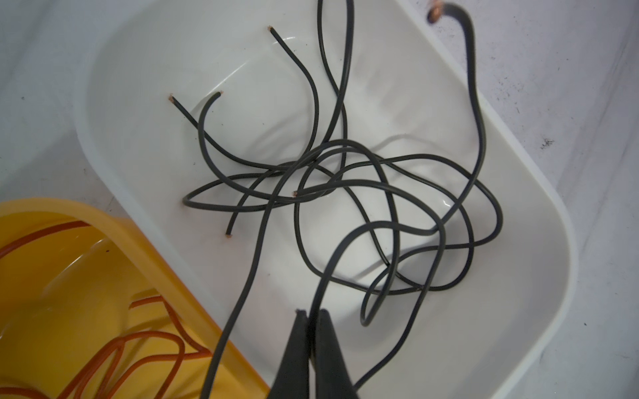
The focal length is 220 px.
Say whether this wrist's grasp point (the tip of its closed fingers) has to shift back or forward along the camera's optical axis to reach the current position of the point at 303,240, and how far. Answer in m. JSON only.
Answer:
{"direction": "forward", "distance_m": 0.069}

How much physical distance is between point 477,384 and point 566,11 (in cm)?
29.7

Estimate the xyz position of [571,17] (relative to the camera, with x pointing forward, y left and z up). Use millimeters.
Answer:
(202, -232, 150)

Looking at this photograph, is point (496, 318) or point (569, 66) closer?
point (496, 318)

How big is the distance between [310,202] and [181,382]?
144 millimetres

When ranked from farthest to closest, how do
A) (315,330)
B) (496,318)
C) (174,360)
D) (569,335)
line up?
(569,335), (174,360), (496,318), (315,330)

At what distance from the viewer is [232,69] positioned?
16.0 centimetres

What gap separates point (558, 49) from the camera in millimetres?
199

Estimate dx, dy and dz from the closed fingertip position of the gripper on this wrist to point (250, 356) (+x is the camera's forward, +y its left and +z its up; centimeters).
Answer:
(0.4, 2.7, -1.5)

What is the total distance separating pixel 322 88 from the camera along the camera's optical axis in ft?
0.560

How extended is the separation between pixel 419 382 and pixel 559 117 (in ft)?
0.767

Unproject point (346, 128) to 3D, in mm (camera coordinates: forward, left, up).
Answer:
(169, -25, 48)

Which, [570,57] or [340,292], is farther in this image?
[570,57]

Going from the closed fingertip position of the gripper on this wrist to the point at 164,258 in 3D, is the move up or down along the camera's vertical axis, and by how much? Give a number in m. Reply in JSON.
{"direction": "up", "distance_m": 0.026}

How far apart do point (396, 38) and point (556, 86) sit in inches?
7.10

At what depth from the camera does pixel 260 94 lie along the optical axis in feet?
0.543

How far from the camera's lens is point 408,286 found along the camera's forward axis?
169mm

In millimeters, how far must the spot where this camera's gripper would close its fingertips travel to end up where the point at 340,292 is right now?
75

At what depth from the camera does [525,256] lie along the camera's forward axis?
0.436 feet

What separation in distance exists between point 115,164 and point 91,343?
0.127m

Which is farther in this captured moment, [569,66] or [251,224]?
[569,66]

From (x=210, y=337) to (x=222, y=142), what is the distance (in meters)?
0.115

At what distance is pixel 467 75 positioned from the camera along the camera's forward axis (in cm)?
11.6

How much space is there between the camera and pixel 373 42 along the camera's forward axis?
13.8 cm

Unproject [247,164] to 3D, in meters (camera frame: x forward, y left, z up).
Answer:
(0.160, 0.047, 0.021)

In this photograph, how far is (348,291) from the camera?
0.165 m

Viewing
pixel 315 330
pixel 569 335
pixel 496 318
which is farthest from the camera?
pixel 569 335
